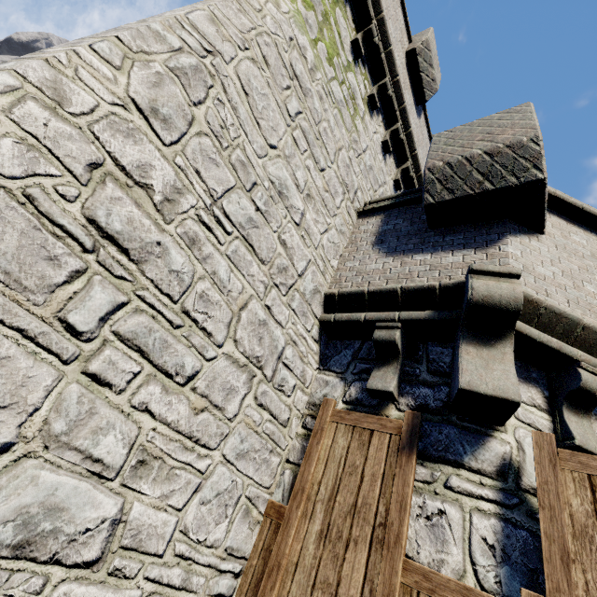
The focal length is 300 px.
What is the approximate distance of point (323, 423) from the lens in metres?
3.53

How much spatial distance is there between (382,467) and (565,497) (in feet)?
4.55

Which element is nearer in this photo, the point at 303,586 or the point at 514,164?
the point at 303,586

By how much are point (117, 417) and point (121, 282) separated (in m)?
0.94

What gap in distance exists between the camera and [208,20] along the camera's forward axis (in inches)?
122

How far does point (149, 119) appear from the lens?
238 centimetres

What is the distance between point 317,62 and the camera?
470 centimetres

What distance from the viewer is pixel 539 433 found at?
2.54 m

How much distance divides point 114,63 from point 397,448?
4.17 m

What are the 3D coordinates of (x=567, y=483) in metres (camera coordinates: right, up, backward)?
(2.06, -1.42, -2.29)

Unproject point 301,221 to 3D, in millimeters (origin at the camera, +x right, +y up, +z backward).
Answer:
(45, 1051, -4078)

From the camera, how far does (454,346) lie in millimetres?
3354

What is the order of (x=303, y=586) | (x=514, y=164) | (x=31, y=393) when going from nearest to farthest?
(x=31, y=393), (x=303, y=586), (x=514, y=164)

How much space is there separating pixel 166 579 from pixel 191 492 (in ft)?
1.90

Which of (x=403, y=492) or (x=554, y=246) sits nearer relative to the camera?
(x=403, y=492)

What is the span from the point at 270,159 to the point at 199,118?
1.00 metres

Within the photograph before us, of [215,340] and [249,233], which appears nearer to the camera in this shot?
[215,340]

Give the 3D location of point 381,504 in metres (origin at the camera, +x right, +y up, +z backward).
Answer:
(0.77, -1.90, -2.76)

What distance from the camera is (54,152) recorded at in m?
1.87

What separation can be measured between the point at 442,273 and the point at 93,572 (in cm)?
419

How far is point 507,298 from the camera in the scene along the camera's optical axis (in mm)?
2936

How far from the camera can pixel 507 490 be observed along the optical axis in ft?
8.45

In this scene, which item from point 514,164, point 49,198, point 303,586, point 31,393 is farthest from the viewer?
point 514,164
